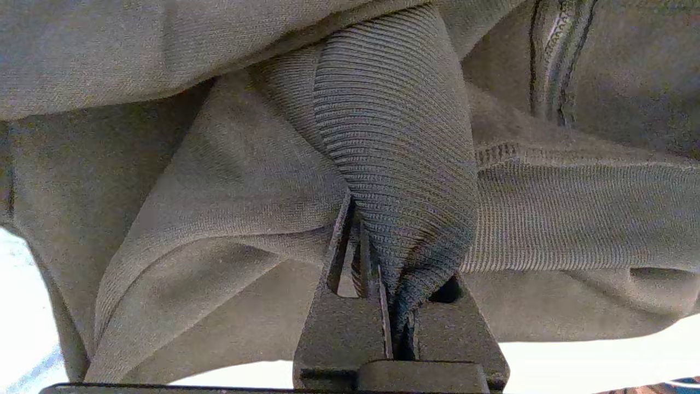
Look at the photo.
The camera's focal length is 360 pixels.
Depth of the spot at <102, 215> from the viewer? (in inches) 6.3 inches
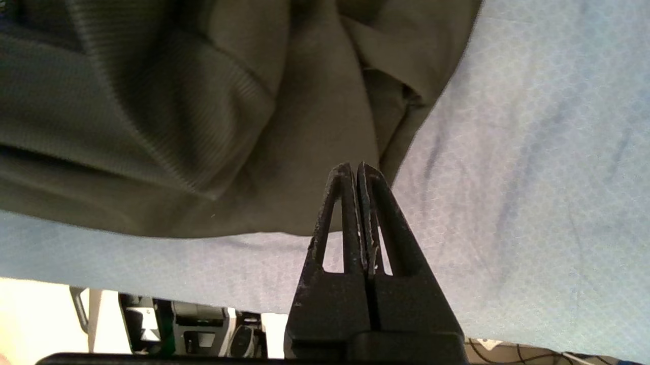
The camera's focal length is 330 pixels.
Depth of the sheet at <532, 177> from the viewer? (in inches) 9.9 inches
